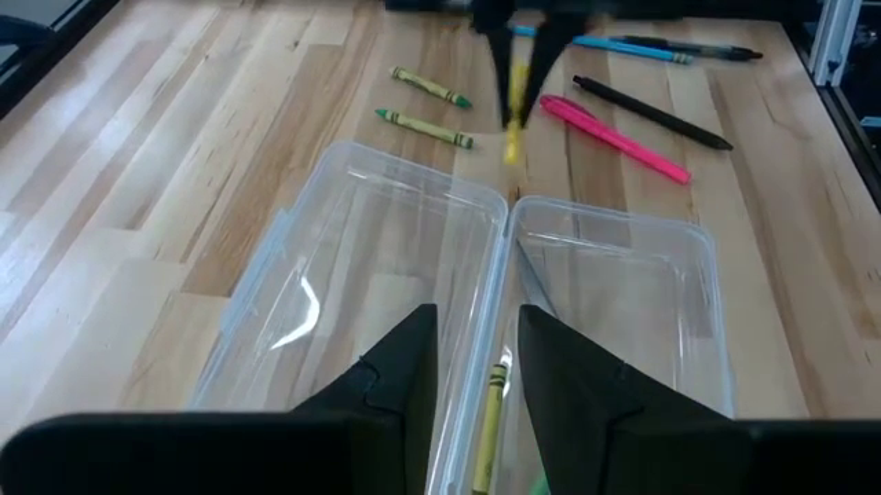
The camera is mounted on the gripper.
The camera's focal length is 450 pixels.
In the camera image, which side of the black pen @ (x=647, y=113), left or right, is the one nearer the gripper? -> left
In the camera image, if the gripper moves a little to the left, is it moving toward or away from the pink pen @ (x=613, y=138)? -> away from
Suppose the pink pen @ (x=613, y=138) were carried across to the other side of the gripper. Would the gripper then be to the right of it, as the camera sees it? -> yes
